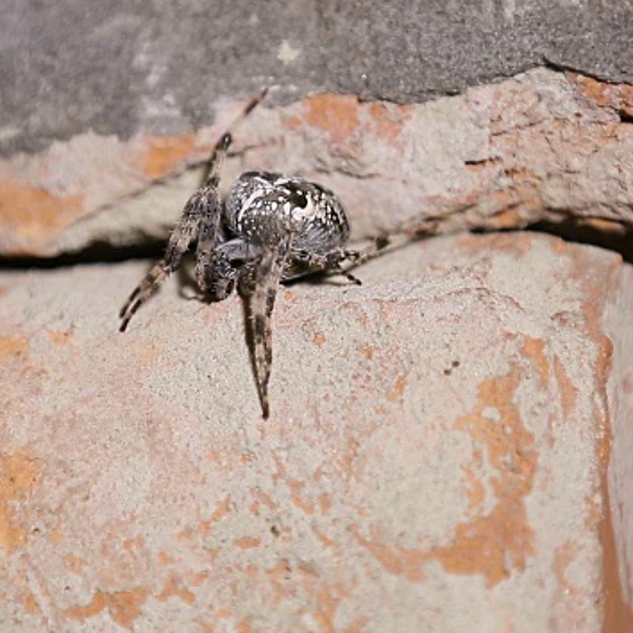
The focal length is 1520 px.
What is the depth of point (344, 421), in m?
0.120
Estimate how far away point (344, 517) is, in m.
0.119
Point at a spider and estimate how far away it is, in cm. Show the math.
Pixel: (253, 249)
Edge pixels: (120, 328), (335, 199)
Apparent span = sqrt((335 - 120)^2 + (328 - 199)^2) = 251 px
Real span: about 2.2 cm
Depth = focal length * real span / apparent span = 1520 * 2.2 / 251 = 13.3 cm
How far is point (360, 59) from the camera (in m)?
0.127
